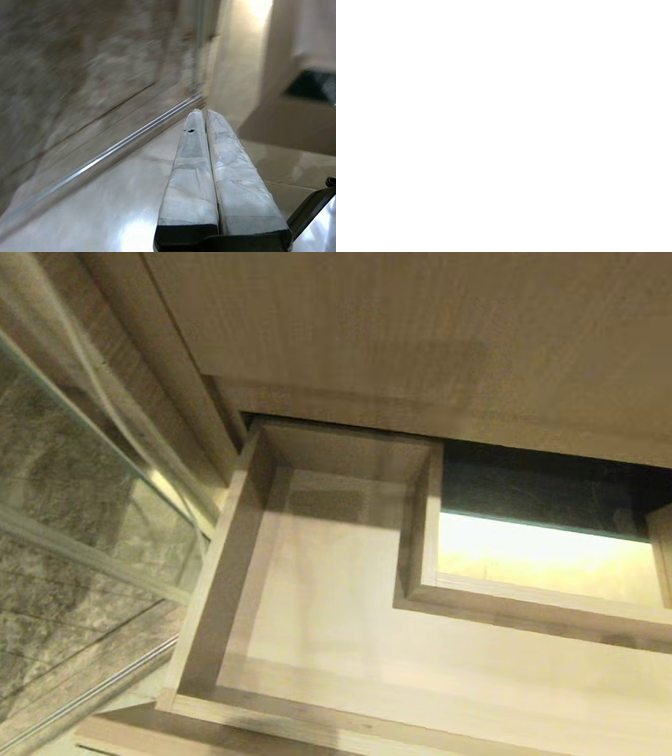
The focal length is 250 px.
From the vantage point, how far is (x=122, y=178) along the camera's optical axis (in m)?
0.536

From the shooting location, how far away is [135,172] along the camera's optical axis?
1.769 ft

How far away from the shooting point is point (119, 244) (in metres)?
0.491

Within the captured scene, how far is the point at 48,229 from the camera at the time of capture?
1.607 ft

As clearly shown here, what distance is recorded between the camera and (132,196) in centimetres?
52.5

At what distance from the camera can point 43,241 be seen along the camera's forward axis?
0.494 metres

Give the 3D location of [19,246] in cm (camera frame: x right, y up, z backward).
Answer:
(-28.9, -23.5, -49.2)

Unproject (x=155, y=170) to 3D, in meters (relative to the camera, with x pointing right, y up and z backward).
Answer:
(-0.028, -0.097, -0.539)

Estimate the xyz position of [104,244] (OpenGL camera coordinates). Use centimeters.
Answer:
(-12.6, -23.4, -49.0)

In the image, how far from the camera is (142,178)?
0.534m

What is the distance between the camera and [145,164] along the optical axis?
543 millimetres

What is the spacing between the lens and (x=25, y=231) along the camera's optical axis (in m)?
0.501
